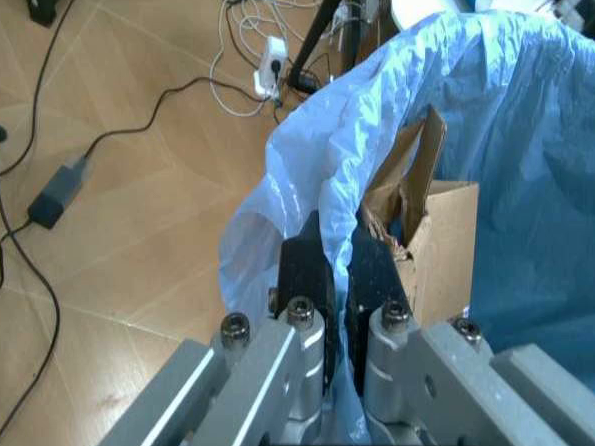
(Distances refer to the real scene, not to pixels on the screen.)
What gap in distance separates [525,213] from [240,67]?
126.9 centimetres

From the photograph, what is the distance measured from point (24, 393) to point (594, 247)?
36.76 inches

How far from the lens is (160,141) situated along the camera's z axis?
104.0 cm

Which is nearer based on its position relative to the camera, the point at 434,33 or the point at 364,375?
the point at 364,375

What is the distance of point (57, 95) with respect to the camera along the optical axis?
96.4 centimetres

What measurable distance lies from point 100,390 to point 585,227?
873 millimetres

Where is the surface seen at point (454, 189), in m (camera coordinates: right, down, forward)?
(0.085, -0.013, 0.173)

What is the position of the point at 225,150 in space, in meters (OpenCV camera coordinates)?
(-0.247, -0.187, 1.125)

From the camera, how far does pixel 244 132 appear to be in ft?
3.91

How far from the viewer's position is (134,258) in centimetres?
87.2

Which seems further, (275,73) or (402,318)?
(275,73)

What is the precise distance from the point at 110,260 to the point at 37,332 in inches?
7.45

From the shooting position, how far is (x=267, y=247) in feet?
0.48

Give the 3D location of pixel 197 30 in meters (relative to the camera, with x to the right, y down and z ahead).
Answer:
(-0.396, -0.573, 1.298)

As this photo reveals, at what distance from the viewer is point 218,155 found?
3.628 ft

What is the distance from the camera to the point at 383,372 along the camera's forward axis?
83 mm

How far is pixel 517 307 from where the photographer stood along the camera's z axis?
8.35 inches

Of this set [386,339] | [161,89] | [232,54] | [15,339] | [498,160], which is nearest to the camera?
[386,339]

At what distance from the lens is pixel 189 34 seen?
127.4cm

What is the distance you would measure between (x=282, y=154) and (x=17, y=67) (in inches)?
46.72

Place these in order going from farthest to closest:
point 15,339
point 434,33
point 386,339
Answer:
1. point 15,339
2. point 434,33
3. point 386,339

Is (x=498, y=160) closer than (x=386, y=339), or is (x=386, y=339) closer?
(x=386, y=339)

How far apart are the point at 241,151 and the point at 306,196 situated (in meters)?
1.06
